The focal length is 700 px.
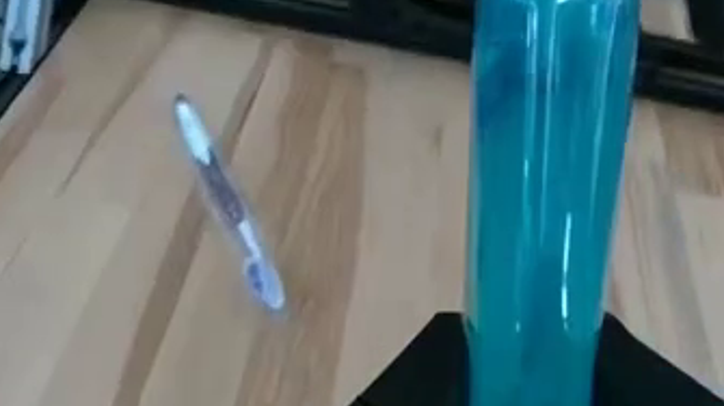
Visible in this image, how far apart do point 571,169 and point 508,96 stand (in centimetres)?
1.2

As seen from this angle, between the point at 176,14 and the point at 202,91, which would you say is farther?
the point at 176,14

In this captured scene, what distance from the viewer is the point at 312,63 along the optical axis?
0.54 meters

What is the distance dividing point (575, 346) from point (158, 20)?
1.716 feet

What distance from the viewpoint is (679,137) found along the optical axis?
53.8 centimetres

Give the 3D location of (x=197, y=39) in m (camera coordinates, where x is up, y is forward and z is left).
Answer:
(0.121, 0.544, 0.120)

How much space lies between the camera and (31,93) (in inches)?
19.01

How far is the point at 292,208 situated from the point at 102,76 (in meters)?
0.17

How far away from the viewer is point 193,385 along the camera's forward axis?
1.169 feet

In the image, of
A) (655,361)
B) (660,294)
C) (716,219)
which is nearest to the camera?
(655,361)

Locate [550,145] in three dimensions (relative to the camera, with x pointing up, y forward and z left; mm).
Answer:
(7, 82, -23)

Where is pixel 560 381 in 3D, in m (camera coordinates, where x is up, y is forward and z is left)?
(-0.022, 0.084, -0.025)

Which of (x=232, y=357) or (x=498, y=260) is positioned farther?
(x=232, y=357)

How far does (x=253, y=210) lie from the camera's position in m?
0.44

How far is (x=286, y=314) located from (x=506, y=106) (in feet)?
1.05

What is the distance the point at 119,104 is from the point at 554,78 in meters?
0.45

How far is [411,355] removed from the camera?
0.09m

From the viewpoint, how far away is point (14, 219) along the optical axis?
16.30 inches

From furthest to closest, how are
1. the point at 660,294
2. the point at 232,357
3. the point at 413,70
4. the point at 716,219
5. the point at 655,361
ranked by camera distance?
the point at 413,70, the point at 716,219, the point at 660,294, the point at 232,357, the point at 655,361

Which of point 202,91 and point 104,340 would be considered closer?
point 104,340

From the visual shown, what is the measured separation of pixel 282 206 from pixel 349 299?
0.08 meters

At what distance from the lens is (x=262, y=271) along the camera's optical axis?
0.39 meters

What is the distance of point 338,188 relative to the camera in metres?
0.46
